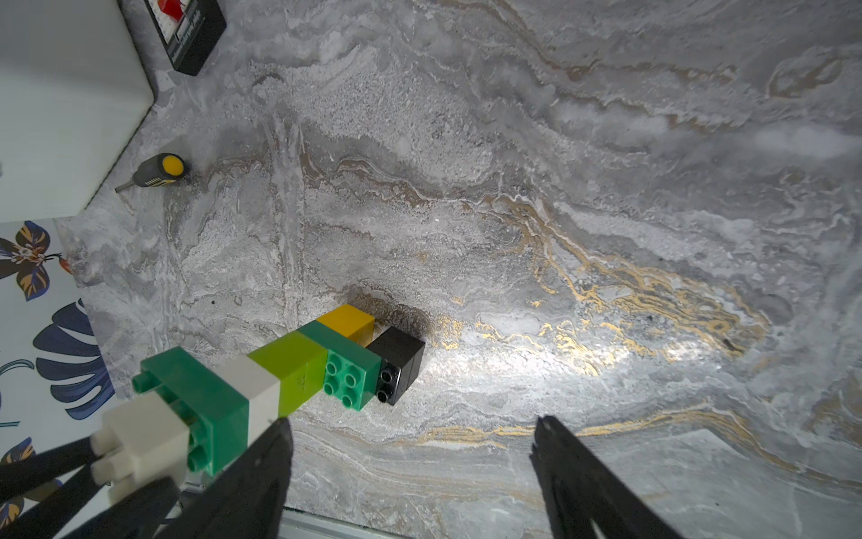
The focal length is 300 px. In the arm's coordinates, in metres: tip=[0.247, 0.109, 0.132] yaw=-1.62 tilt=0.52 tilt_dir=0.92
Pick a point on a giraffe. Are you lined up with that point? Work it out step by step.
Giraffe: at (289, 373)
Going straight down, the gripper lands at: (498, 312)
Gap right in the image ≈ -0.107 m
Gap up in the image ≈ -0.027 m
Image right, in the arm's axes = (cos(yaw), sin(yaw)) = (cos(-1.62), sin(-1.62)) = (-0.049, -0.999)
Image up, in the arm's axes = (-sin(yaw), cos(yaw)) = (0.999, -0.049)
Move = gap right × image right + gap up × image up = -0.107 × (-0.049, -0.999) + (-0.027) × (0.999, -0.049) = (-0.022, 0.108) m
Target = tip + move = (0.247, 0.109) + (-0.022, 0.108) = (0.225, 0.217) m
Distance to move = √((-0.022)² + 0.108²) = 0.110 m
Lined up (within 0.02 m)? 0.110 ≥ 0.02, so no
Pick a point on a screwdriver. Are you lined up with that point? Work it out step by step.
Screwdriver: at (158, 170)
Going straight down, the gripper lands at: (498, 312)
Gap right in the image ≈ -0.342 m
Gap up in the image ≈ 0.099 m
Image right, in the arm's axes = (cos(yaw), sin(yaw)) = (cos(-1.62), sin(-1.62)) = (-0.049, -0.999)
Image up, in the arm's axes = (-sin(yaw), cos(yaw)) = (0.999, -0.049)
Move = gap right × image right + gap up × image up = -0.342 × (-0.049, -0.999) + 0.099 × (0.999, -0.049) = (0.116, 0.337) m
Target = tip + move = (0.247, 0.109) + (0.116, 0.337) = (0.363, 0.446) m
Distance to move = √(0.116² + 0.337²) = 0.356 m
Lined up (within 0.02 m)? 0.356 ≥ 0.02, so no
